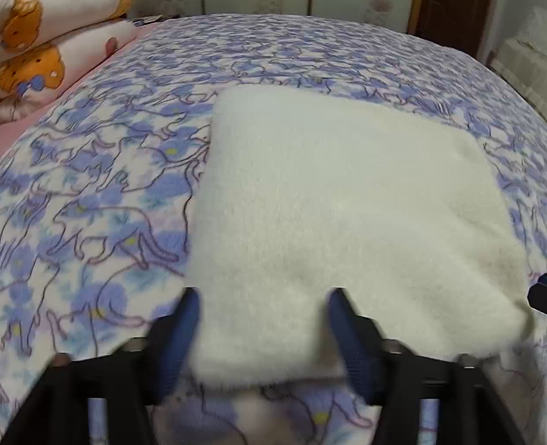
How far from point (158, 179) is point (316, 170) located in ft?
0.572

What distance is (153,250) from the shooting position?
8.36 inches

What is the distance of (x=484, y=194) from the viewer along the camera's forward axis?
0.178 meters

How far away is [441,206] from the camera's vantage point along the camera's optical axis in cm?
17.9

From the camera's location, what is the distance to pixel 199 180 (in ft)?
0.865

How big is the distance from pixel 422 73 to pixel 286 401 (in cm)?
75.2

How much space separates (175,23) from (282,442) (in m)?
1.266

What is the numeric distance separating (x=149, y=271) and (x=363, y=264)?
0.535ft

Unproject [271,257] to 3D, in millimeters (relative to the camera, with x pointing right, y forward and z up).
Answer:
(-1, 135, -18)

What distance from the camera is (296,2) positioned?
130.2 centimetres

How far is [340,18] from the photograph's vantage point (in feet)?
4.469

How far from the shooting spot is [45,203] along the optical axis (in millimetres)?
236

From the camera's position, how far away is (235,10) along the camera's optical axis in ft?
4.473

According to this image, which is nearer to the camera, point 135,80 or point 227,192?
point 227,192

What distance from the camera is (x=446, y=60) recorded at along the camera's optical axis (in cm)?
70.7

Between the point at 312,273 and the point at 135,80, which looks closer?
the point at 312,273

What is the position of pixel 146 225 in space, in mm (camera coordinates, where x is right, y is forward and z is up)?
(-117, 227, -2)

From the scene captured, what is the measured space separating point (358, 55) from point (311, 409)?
0.736 meters

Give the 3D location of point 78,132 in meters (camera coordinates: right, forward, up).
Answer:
(-0.301, 0.319, 0.142)

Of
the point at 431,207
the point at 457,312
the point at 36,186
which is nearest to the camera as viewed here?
the point at 457,312

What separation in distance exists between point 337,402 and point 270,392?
0.153ft

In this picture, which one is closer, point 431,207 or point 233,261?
point 233,261

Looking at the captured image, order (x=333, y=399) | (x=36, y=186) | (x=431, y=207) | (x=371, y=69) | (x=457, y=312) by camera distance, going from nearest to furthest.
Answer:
1. (x=457, y=312)
2. (x=333, y=399)
3. (x=431, y=207)
4. (x=36, y=186)
5. (x=371, y=69)
